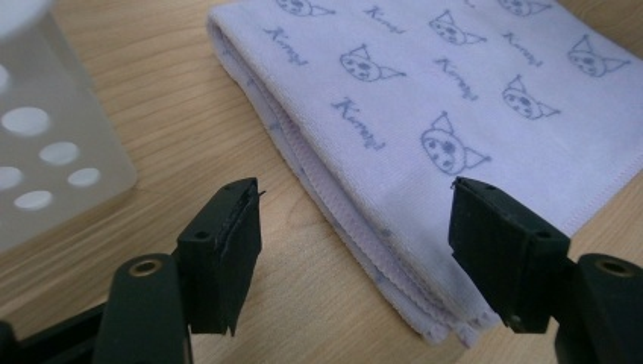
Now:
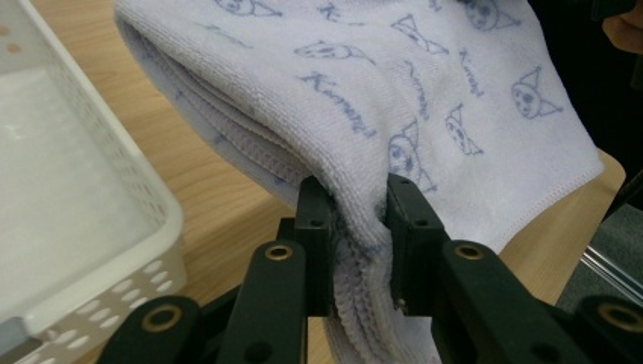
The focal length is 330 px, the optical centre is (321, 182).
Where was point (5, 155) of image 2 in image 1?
out of view
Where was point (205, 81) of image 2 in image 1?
moved
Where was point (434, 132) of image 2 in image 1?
moved
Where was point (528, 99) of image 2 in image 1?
moved
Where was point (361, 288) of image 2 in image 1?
moved
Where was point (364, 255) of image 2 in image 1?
moved
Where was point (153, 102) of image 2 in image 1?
out of view
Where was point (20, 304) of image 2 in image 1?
out of view
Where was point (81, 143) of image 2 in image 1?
out of view
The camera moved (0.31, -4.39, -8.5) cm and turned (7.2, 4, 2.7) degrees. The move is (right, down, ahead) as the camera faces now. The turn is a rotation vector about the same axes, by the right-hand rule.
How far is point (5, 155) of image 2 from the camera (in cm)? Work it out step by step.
Same point in image 1: out of view, so can't triangulate
Depth ≈ 24.2 cm
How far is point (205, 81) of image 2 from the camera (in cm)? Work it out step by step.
Same point in image 1: it moved, so can't triangulate
Depth ≈ 9.5 cm
